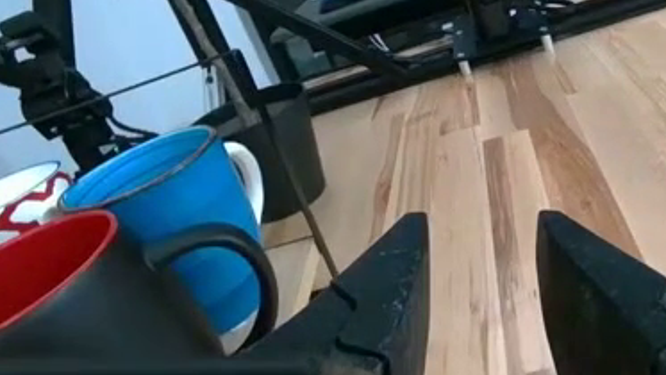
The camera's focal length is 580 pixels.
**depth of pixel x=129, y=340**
Around 23.2 cm.

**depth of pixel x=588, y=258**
Around 8.1 cm.

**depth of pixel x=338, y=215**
Around 52.4 cm.

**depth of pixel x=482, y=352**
Around 31.6 cm.

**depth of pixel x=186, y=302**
Around 27.0 cm.

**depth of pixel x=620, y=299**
Around 6.8 cm.

